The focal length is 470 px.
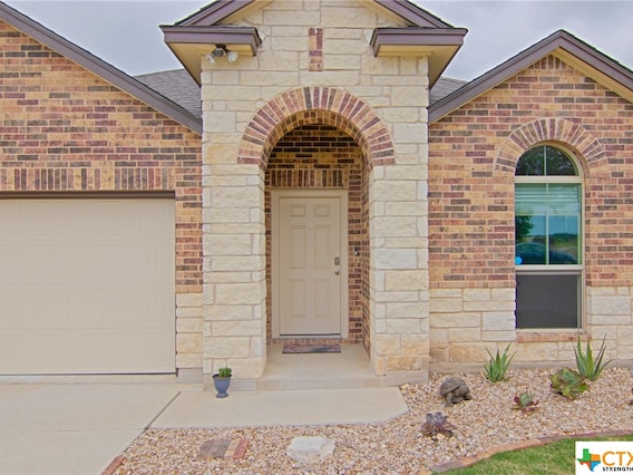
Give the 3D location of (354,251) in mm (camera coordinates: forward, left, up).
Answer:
(7135, -581, -210)

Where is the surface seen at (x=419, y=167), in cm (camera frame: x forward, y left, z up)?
(564, -123, 83)

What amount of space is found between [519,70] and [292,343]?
4893mm

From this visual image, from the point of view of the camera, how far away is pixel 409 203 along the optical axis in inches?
222

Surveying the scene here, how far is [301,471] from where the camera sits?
3.70 m

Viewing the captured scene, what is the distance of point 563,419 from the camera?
449cm

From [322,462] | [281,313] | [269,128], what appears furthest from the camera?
[281,313]

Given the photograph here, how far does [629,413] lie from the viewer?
4.67 meters

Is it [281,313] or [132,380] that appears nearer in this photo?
[132,380]

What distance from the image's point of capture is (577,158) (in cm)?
635

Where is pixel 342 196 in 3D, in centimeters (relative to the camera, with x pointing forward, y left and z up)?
(714, -40, 61)

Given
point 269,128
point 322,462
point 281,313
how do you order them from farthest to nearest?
1. point 281,313
2. point 269,128
3. point 322,462

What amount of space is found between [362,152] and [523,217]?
7.73 feet

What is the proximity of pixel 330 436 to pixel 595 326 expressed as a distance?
411cm

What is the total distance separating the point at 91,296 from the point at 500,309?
5373mm

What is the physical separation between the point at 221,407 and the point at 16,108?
177 inches

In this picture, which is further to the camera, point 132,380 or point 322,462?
point 132,380

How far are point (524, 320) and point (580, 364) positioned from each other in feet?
3.24

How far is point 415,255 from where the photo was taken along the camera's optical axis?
5.62m

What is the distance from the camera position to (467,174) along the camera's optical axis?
6183 millimetres

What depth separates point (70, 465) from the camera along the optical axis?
12.6ft

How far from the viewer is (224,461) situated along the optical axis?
385cm

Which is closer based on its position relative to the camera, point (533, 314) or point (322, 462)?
point (322, 462)
